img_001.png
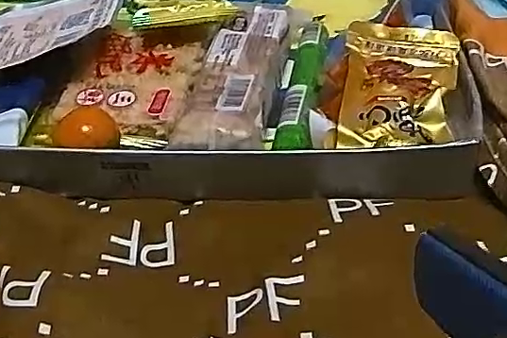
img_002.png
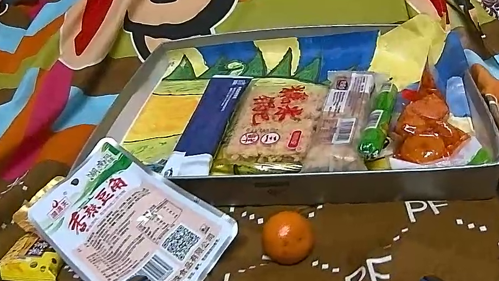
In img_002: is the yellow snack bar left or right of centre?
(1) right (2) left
2
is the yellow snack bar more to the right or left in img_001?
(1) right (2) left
1
